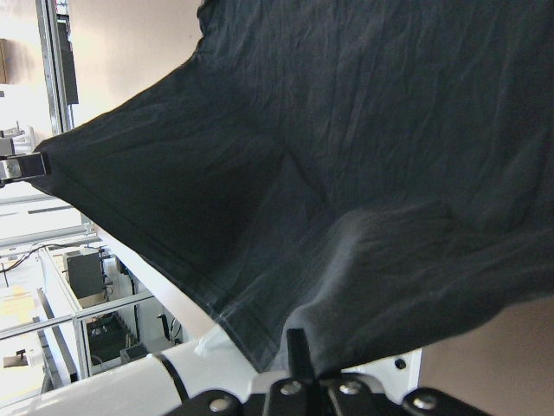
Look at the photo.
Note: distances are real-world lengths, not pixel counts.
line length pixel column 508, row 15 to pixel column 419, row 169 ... 12.3 cm.
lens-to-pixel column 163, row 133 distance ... 42.5 cm.
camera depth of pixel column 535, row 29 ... 26.2 cm.
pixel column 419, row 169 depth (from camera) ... 30.5 cm.
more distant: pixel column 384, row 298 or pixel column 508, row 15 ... Pixel column 508, row 15.
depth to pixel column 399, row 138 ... 31.9 cm.
